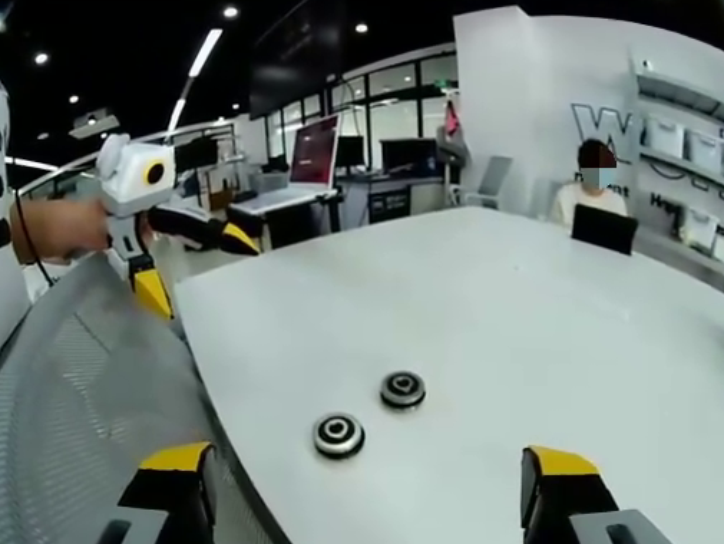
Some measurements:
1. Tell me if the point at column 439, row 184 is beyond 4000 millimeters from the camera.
No
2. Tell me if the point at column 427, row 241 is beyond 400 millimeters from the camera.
Yes
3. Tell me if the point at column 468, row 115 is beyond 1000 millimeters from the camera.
Yes
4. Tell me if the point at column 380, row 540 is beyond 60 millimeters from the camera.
Yes
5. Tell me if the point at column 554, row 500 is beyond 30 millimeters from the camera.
Yes
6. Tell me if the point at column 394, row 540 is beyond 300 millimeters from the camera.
No
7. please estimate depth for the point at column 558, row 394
259 millimeters
